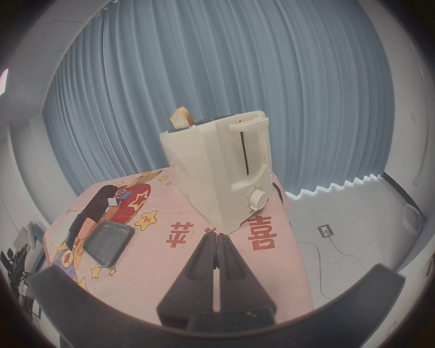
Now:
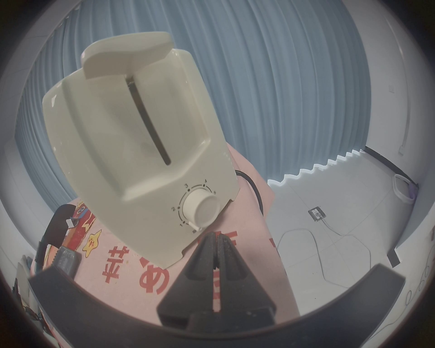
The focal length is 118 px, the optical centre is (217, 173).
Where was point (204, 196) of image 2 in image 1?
[263, 192]
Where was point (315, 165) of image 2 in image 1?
[331, 184]
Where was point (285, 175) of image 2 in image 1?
[302, 190]
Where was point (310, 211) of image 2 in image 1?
[320, 227]
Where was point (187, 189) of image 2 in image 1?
[254, 189]
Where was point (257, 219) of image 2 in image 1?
[283, 211]
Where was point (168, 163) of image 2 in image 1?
[247, 174]
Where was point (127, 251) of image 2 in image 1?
[191, 225]
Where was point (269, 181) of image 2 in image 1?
[286, 193]
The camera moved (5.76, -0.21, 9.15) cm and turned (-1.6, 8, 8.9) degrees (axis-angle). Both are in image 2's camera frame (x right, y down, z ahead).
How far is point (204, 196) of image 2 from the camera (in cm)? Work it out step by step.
Match in image 1: (263, 192)
Lens distortion: small
Corrected for the turn = (263, 192) rotated by (1.6, -8, -8.9) degrees = (247, 182)
Disparity in x = 247 − 204 = 43 px
Pixels from centre = 247 − 217 = 30 px
Depth = (focal length × move right − pixels from centre × move ahead) ÷ disparity = (118 × 5.76 − 30 × 9.15) ÷ 43 = (679.68 − 274.5) ÷ 43 = 405.18 ÷ 43 = 9.4 cm
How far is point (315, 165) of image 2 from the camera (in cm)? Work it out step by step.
Match in image 1: (331, 184)
Lens distortion: too large to triangulate
Estimated depth ≈ 111.9 cm
